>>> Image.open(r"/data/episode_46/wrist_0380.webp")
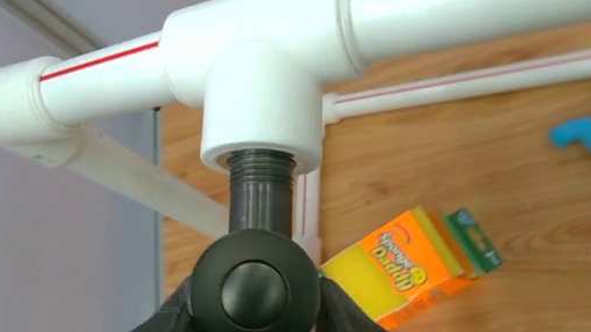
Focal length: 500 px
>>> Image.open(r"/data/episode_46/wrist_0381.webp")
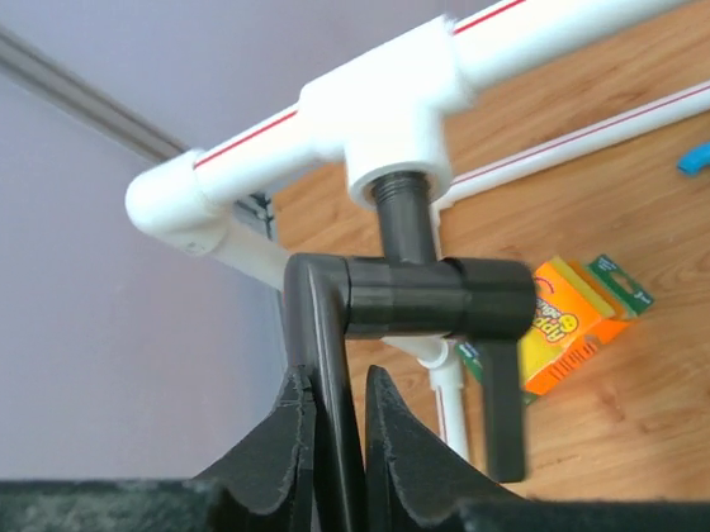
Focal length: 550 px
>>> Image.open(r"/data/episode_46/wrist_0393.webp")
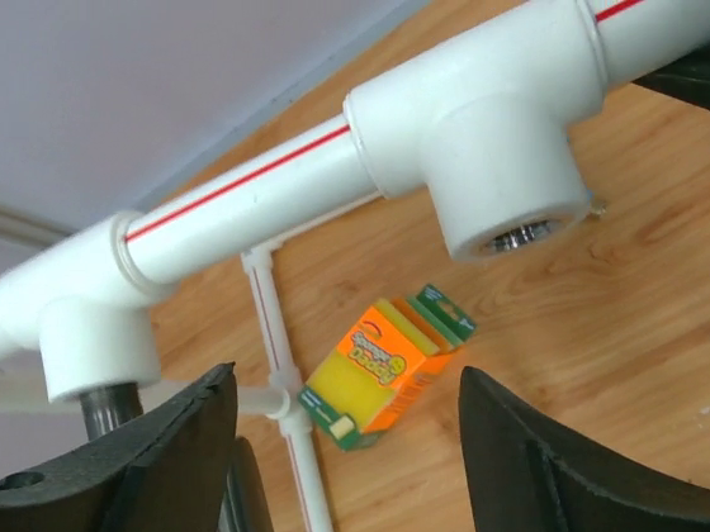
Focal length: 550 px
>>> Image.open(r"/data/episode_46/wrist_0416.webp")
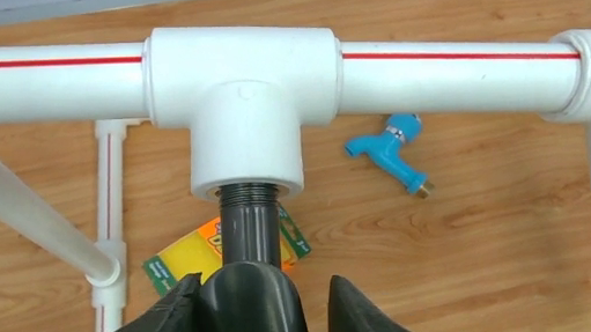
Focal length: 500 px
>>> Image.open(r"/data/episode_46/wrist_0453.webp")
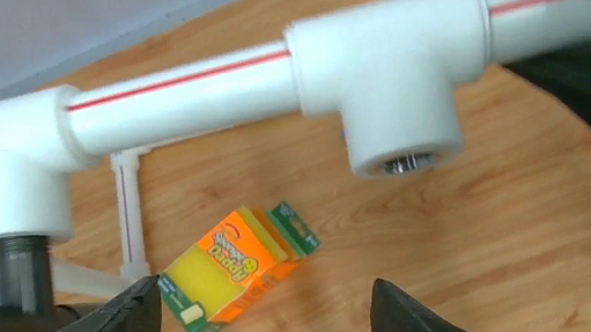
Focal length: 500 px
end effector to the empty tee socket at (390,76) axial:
5.7 centimeters
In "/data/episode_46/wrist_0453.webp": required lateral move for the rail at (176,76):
Left
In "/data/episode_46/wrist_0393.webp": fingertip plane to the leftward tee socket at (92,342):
2.5 centimeters
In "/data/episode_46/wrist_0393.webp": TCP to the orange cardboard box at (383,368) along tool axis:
18.4 centimeters
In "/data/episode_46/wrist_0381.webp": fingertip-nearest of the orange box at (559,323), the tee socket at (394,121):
The tee socket
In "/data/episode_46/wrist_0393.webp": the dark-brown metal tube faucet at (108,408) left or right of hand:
Left
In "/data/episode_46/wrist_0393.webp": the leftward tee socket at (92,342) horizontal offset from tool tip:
8.6 centimeters to the left
